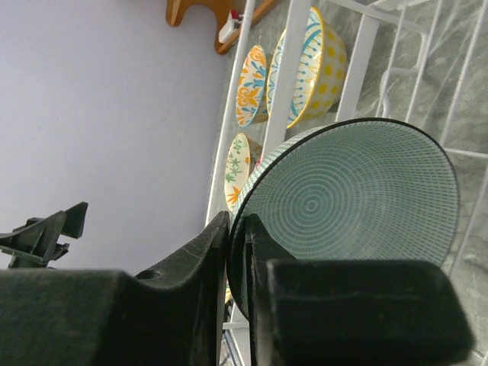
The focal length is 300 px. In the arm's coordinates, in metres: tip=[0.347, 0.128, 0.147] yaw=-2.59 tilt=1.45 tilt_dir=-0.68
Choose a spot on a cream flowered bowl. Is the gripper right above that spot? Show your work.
Cream flowered bowl: pixel (321, 75)
Spot straight below the gripper: (300, 219)
Offset right in the image: about -0.047 m, after correcting for the viewing angle (in raw pixels, the point is right of the landing spot)
Offset up in the image: about 0.142 m
Image right, in the arm's axes = (cos(yaw), sin(yaw)) = (cos(-2.59), sin(-2.59)) = (-0.852, -0.524)
Image up, in the arm's axes = (-sin(yaw), cos(yaw)) = (0.524, -0.852)
Move = offset right * image right + offset up * image up = -0.047 * (-0.852, -0.524) + 0.142 * (0.524, -0.852) = (0.114, -0.096) m
Goal = tip + move = (0.347, 0.128) + (0.114, -0.096) = (0.461, 0.032) m
Distance to move = sqrt(0.114^2 + (-0.096)^2) = 0.149 m
Lined up (within 0.02 m)? 0.149 >= 0.02, so no
